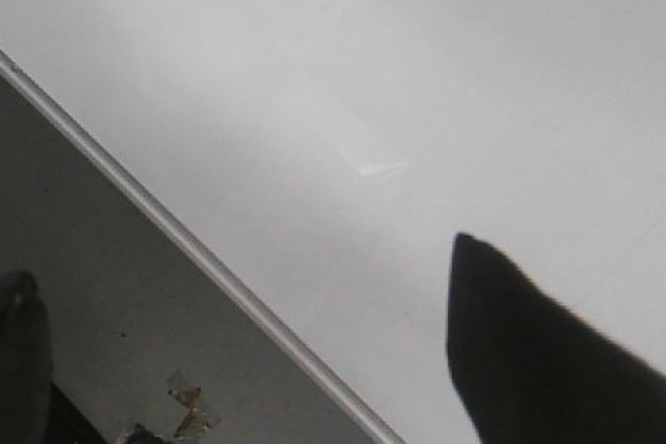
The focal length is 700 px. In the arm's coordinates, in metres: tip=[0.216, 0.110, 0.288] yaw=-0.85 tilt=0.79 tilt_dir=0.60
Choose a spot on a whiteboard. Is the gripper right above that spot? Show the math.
Whiteboard: pixel (217, 54)
Going straight down, the gripper lands at: (176, 429)
Error right in the image ≈ 0.009 m
Error up in the image ≈ 0.185 m
Image right, in the arm's axes = (cos(yaw), sin(yaw)) = (cos(-0.85), sin(-0.85)) = (0.660, -0.751)
Image up, in the arm's axes = (-sin(yaw), cos(yaw)) = (0.751, 0.660)
Move = error right * image right + error up * image up = 0.009 * (0.660, -0.751) + 0.185 * (0.751, 0.660) = (0.145, 0.115) m
Goal = tip + move = (0.216, 0.110) + (0.145, 0.115) = (0.361, 0.225) m
Distance to move = sqrt(0.145^2 + 0.115^2) = 0.185 m
Lined up (within 0.02 m)? 0.185 >= 0.02, so no
